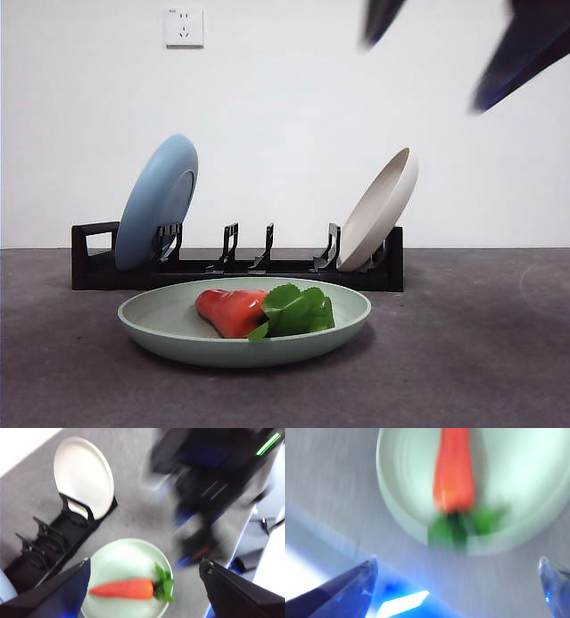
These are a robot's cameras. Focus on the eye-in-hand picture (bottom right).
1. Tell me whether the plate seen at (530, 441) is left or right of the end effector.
Right.
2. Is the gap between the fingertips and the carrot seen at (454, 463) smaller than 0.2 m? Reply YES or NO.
YES
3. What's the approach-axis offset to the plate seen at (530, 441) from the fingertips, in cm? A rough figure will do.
15 cm forward.
